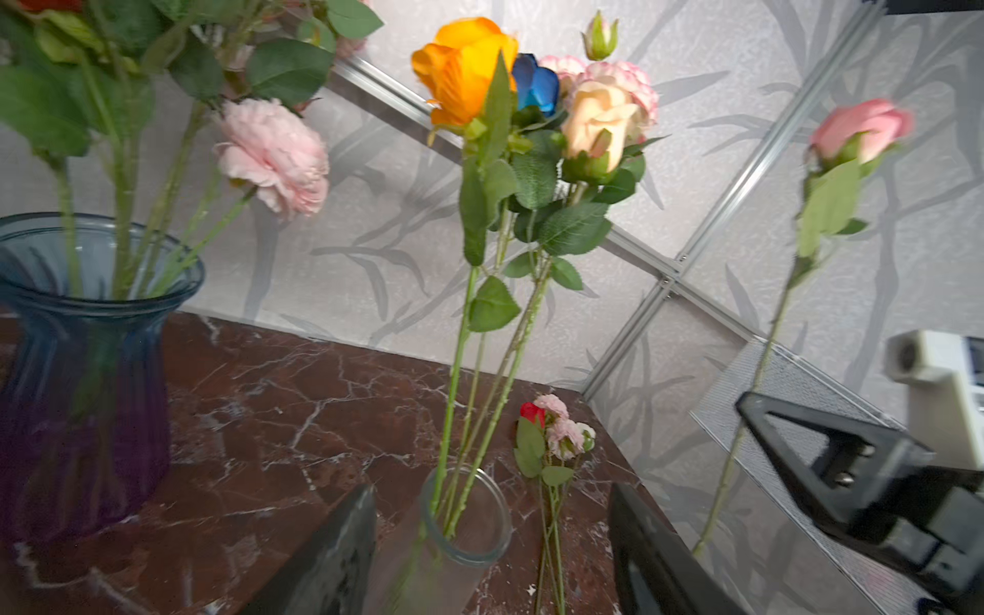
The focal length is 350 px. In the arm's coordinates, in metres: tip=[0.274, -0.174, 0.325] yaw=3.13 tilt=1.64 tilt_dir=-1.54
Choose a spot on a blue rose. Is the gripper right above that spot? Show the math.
Blue rose: pixel (538, 84)
Going straight down, the gripper lands: below the image
Error right in the image ≈ -0.031 m
Error up in the image ≈ 0.228 m
Image right, in the arm's axes = (cos(yaw), sin(yaw)) = (cos(3.13), sin(3.13)) = (-1.000, 0.012)
Image up, in the arm's axes = (-sin(yaw), cos(yaw)) = (-0.012, -1.000)
Move = error right × image right + error up × image up = -0.031 × (-1.000, 0.012) + 0.228 × (-0.012, -1.000) = (0.028, -0.228) m
New position = tip + move = (0.274, -0.174) + (0.028, -0.228) = (0.302, -0.402) m
Length of the move = √(0.028² + (-0.228)²) = 0.230 m
Lined up (within 0.02 m)? 0.230 ≥ 0.02, so no
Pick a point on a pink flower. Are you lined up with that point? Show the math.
Pink flower: pixel (274, 155)
Going straight down, the gripper lands: below the image
Error right in the image ≈ -0.160 m
Error up in the image ≈ 0.176 m
Image right, in the arm's axes = (cos(yaw), sin(yaw)) = (cos(3.13), sin(3.13)) = (-1.000, 0.012)
Image up, in the arm's axes = (-sin(yaw), cos(yaw)) = (-0.012, -1.000)
Move = error right × image right + error up × image up = -0.160 × (-1.000, 0.012) + 0.176 × (-0.012, -1.000) = (0.158, -0.178) m
New position = tip + move = (0.274, -0.174) + (0.158, -0.178) = (0.432, -0.352) m
Length of the move = √(0.158² + (-0.178)²) = 0.238 m
Lined up (within 0.02 m)? 0.238 ≥ 0.02, so no
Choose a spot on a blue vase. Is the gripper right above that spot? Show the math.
Blue vase: pixel (83, 395)
Going straight down, the gripper lands: below the image
Error right in the image ≈ -0.206 m
Error up in the image ≈ 0.129 m
Image right, in the arm's axes = (cos(yaw), sin(yaw)) = (cos(3.13), sin(3.13)) = (-1.000, 0.012)
Image up, in the arm's axes = (-sin(yaw), cos(yaw)) = (-0.012, -1.000)
Move = error right × image right + error up × image up = -0.206 × (-1.000, 0.012) + 0.129 × (-0.012, -1.000) = (0.204, -0.131) m
New position = tip + move = (0.274, -0.174) + (0.204, -0.131) = (0.478, -0.305) m
Length of the move = √(0.204² + (-0.131)²) = 0.242 m
Lined up (within 0.02 m)? 0.242 ≥ 0.02, so no
